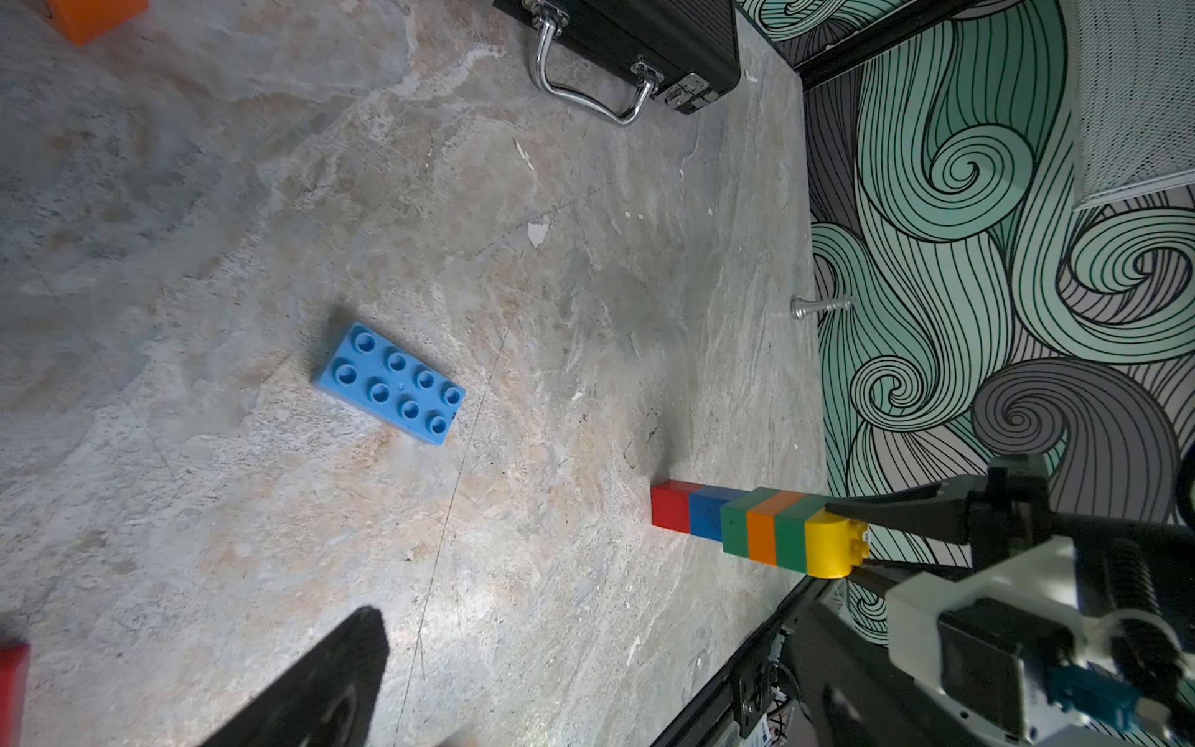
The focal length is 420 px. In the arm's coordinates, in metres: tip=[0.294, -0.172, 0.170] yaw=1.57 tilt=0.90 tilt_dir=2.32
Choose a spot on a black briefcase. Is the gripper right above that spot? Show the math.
Black briefcase: at (666, 45)
Spot straight below the gripper: (372, 512)
Error right in the image: about 0.176 m
Error up in the image: about 0.313 m
Image right, in the arm's axes = (cos(yaw), sin(yaw)) = (cos(1.57), sin(1.57)) = (0.001, 1.000)
Image up, in the arm's axes = (-sin(yaw), cos(yaw)) = (-1.000, 0.001)
Move = error right * image right + error up * image up = 0.176 * (0.001, 1.000) + 0.313 * (-1.000, 0.001) = (-0.313, 0.176) m
Target = tip + move = (0.294, -0.172) + (-0.313, 0.176) = (-0.019, 0.004) m
Length of the move = sqrt((-0.313)^2 + 0.176^2) = 0.359 m
Lined up (within 0.02 m)? 0.359 >= 0.02, so no
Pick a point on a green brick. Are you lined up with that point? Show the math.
Green brick: at (736, 509)
Spot straight below the gripper: (372, 512)
Error right in the image: about 0.214 m
Error up in the image: about -0.014 m
Image right, in the arm's axes = (cos(yaw), sin(yaw)) = (cos(1.57), sin(1.57)) = (0.001, 1.000)
Image up, in the arm's axes = (-sin(yaw), cos(yaw)) = (-1.000, 0.001)
Move = error right * image right + error up * image up = 0.214 * (0.001, 1.000) + (-0.014) * (-1.000, 0.001) = (0.014, 0.214) m
Target = tip + move = (0.294, -0.172) + (0.014, 0.214) = (0.308, 0.042) m
Length of the move = sqrt(0.014^2 + 0.214^2) = 0.214 m
Lined up (within 0.02 m)? 0.214 >= 0.02, so no
